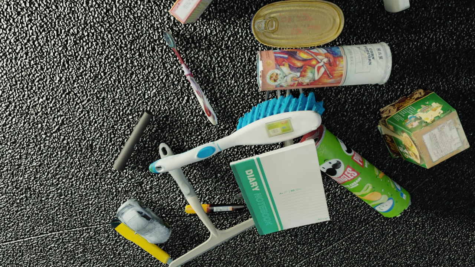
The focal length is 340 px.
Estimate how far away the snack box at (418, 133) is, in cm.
61.1
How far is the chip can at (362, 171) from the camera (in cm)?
65.4
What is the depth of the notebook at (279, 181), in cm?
63.8
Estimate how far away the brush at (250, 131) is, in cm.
60.1
